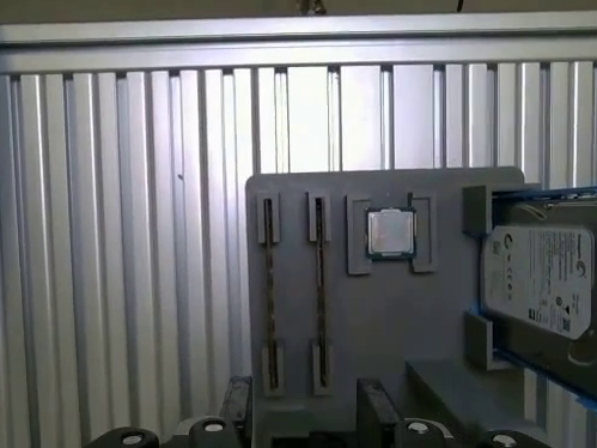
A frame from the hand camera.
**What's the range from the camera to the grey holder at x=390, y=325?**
35.5 cm

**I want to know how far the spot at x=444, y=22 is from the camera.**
36.0 cm

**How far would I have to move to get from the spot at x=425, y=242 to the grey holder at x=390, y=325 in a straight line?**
6.7 cm

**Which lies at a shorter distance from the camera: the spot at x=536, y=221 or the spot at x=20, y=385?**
the spot at x=536, y=221

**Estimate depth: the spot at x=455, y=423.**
25.7 cm

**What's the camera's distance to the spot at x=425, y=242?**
34.7 cm

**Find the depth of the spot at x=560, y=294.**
26.2 cm

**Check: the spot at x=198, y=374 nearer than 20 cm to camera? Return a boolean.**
false

